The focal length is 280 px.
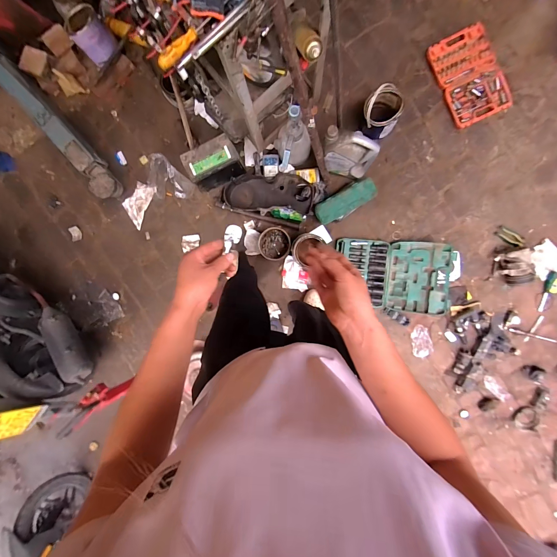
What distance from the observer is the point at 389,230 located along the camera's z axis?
1313 millimetres

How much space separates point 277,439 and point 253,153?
50.61 inches

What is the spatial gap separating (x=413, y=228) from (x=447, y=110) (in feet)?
1.68

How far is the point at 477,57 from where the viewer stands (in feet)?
3.74

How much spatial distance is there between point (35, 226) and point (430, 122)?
6.543 feet

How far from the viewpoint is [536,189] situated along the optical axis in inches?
47.75

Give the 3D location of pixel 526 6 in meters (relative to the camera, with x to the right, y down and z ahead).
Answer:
(0.957, -1.051, 1.079)

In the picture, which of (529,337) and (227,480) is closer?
(227,480)

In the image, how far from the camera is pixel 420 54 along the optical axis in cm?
118.4

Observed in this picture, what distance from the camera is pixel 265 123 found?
1.21 meters

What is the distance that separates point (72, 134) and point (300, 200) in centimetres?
105.0

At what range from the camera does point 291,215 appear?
127.9cm

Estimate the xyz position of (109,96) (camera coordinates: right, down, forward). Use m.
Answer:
(-0.799, -0.863, 1.322)

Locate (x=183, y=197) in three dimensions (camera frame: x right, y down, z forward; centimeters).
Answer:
(-47.0, -39.9, 137.4)

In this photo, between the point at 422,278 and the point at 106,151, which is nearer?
the point at 422,278

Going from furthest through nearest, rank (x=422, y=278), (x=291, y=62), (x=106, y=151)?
(x=106, y=151) → (x=422, y=278) → (x=291, y=62)

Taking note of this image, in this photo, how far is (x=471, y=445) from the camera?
135.4 centimetres

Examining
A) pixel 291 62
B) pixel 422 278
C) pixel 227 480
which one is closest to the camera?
pixel 227 480

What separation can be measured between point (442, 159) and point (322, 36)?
2.466 ft

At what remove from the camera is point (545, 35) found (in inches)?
43.39

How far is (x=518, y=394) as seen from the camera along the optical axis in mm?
1330

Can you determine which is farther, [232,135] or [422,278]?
[422,278]

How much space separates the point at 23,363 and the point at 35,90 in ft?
4.14
